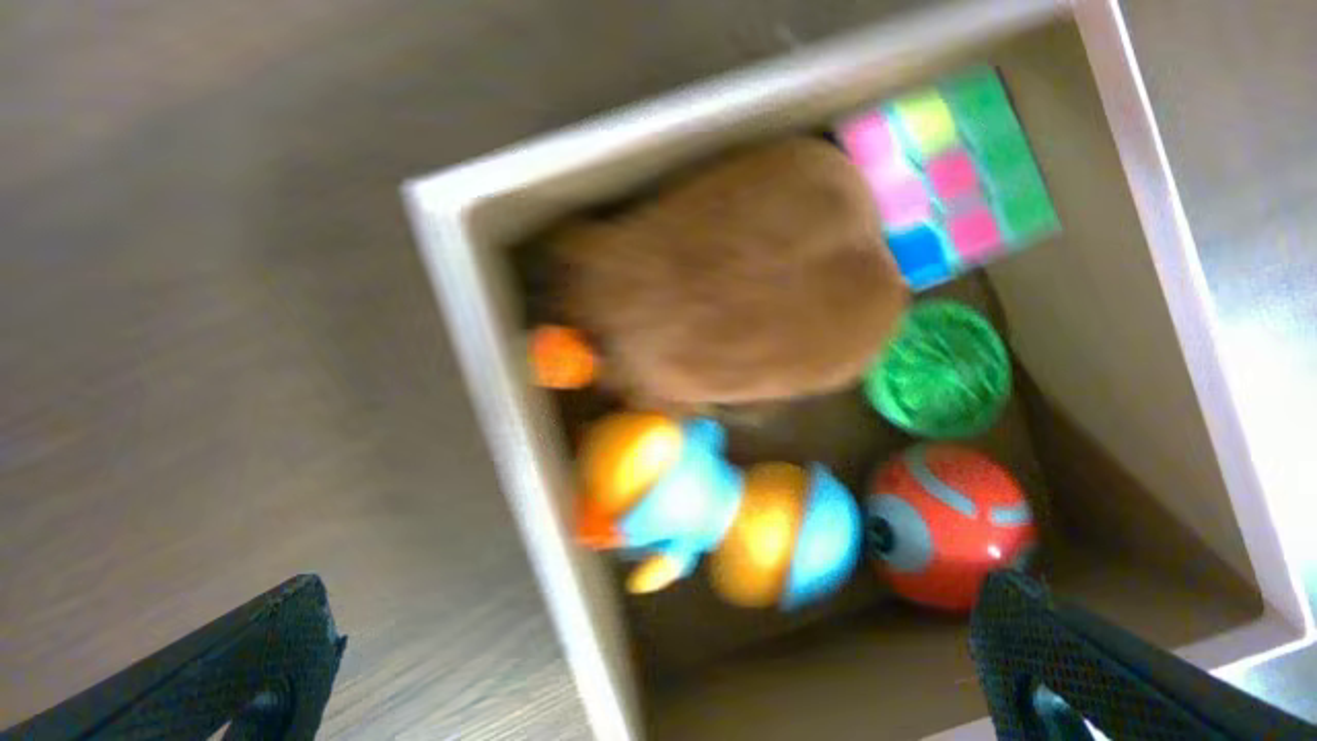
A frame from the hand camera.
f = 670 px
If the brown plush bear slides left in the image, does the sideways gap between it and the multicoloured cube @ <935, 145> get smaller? no
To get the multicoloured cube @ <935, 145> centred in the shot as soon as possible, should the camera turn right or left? right
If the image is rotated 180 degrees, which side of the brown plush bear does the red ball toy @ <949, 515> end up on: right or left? left
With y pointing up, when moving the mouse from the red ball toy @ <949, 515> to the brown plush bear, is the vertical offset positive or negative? positive
